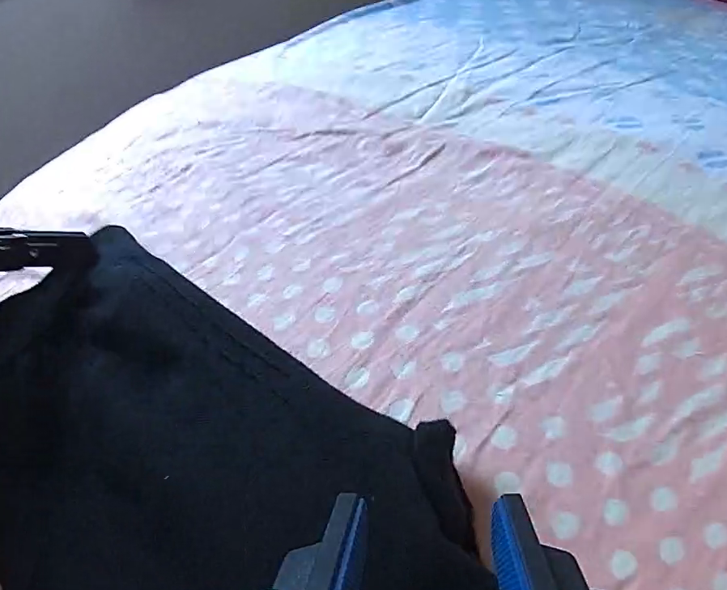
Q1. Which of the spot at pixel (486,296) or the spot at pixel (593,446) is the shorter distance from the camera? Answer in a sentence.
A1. The spot at pixel (593,446) is closer.

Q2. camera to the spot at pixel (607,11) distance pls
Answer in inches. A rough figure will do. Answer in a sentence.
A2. It's 25 in away.

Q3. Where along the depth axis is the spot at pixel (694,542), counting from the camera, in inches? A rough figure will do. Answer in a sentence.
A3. The depth is 5 in.

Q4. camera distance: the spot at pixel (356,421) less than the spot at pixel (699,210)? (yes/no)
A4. yes

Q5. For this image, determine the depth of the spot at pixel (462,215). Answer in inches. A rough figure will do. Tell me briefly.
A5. Depth: 11 in.

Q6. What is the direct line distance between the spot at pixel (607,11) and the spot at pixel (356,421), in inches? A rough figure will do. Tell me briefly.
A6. roughly 31 in

